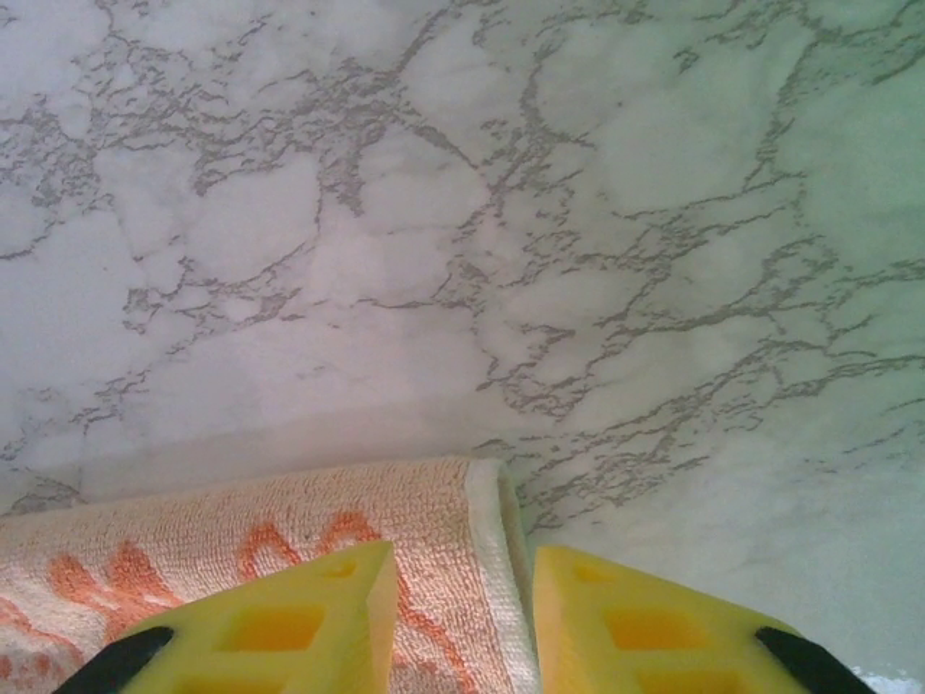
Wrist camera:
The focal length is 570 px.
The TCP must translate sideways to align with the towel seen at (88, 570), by 97 millimeters left.
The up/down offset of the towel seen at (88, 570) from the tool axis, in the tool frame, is 40 millimeters down.
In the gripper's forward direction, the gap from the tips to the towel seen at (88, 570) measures 38 millimeters.
